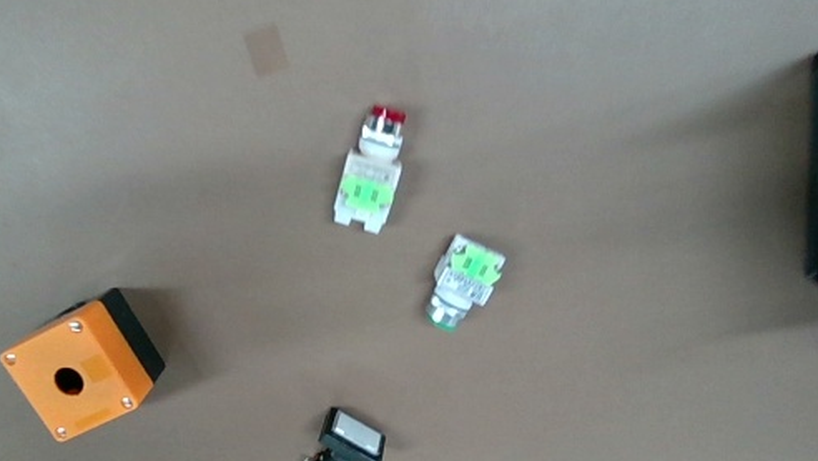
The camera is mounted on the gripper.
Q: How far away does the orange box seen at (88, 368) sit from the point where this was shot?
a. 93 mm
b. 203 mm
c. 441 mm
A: c. 441 mm
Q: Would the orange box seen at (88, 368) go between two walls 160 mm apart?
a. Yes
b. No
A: a. Yes
